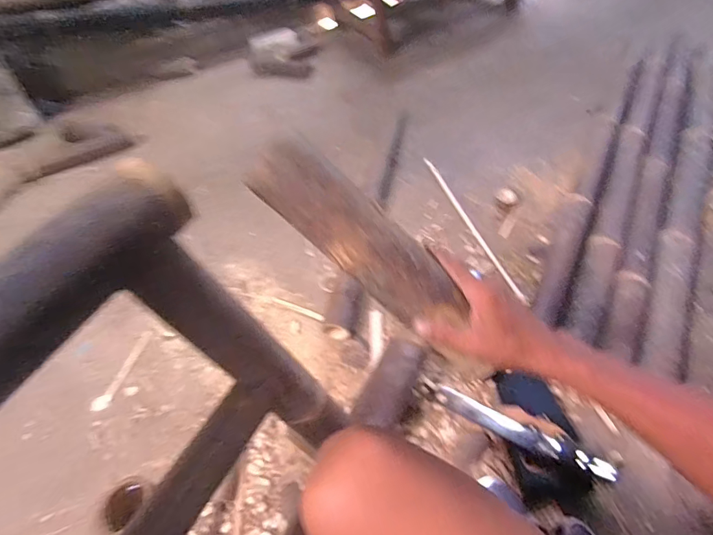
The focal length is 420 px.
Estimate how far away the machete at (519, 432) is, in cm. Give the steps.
Edges: (427, 392), (617, 470)
Actual span ≈ 35.9 cm
Span in the image = √((617 − 427)² + (470 − 392)²) = 205 px
Distance from the camera = focal length × actual span / span in the image = 420 × 35.9 / 205 = 73.6 cm
